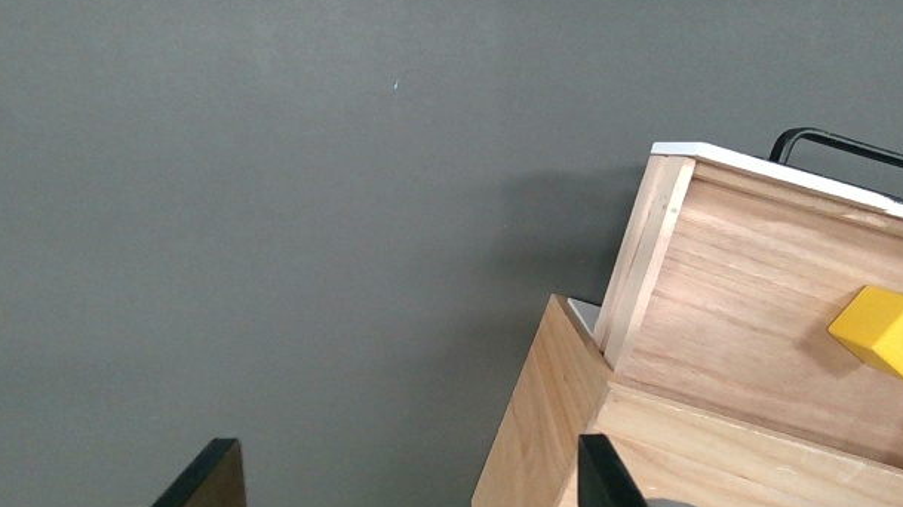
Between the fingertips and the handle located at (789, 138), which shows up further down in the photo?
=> The fingertips are further down in the photo.
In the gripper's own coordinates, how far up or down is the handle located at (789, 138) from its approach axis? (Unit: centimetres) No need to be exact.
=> Move 12 centimetres up.
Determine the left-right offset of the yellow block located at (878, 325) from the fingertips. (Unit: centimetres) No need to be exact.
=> Just about 33 centimetres to the right.
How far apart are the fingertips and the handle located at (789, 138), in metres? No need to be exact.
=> Close to 0.38 metres.
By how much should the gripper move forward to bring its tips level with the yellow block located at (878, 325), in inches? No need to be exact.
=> 10 inches forward.
